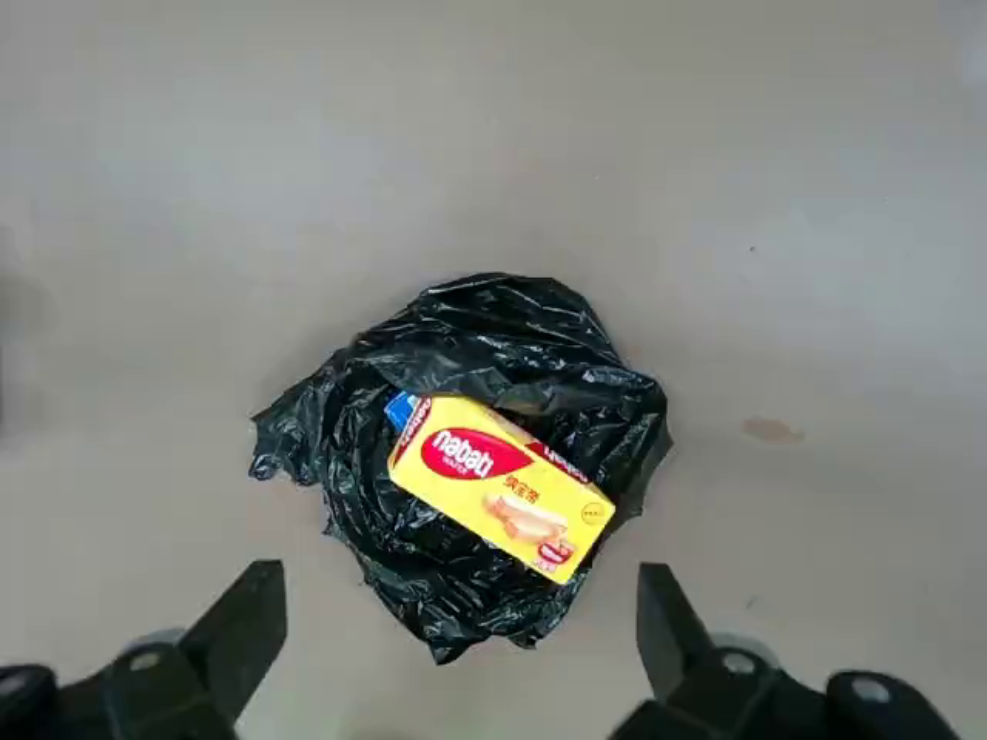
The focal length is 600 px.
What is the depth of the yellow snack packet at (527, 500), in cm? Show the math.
Real size ≈ 21.1 cm
Edges: (406, 423), (595, 543)
Size in pixels = √((595 - 406)² + (543 - 423)²) = 224 px
Depth = focal length · real size / size in pixels = 600 · 21.1 / 224 = 56.5 cm
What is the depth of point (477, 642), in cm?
62.9
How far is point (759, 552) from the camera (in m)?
0.674
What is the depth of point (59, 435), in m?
0.617
